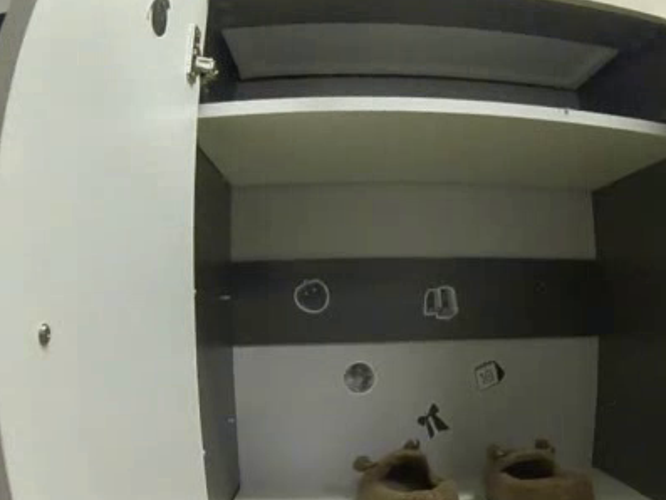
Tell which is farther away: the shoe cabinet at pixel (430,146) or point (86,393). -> The shoe cabinet at pixel (430,146)
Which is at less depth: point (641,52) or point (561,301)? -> Point (641,52)
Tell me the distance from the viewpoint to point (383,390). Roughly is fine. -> 673 mm
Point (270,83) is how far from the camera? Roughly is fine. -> 728 mm
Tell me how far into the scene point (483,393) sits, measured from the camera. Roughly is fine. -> 675 mm
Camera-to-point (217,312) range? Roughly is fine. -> 573 mm
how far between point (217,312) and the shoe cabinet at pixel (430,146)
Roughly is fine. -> 305 mm
